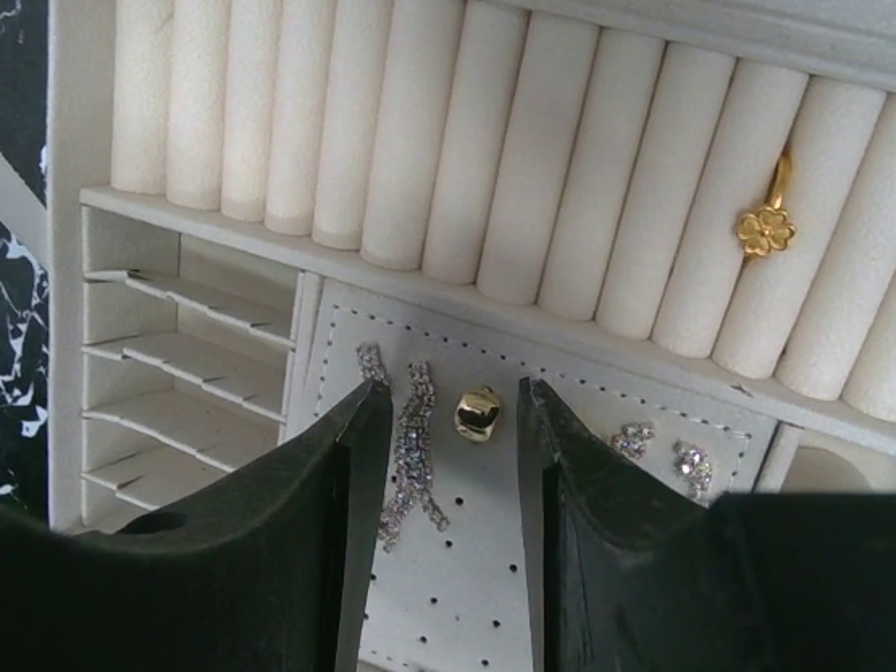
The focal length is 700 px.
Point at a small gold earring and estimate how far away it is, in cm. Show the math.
Position in the image: (481, 406)
Opposite edges: (467, 438), (488, 386)
Size in pixels = sqrt((488 - 467)^2 + (438 - 386)^2) = 56 px
Actual size ≈ 1.3 cm
Depth = focal length * actual size / size in pixels = 700 * 1.3 / 56 = 16.2 cm
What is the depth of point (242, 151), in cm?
16.3
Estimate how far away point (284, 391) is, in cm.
16.7
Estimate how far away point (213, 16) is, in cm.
15.5
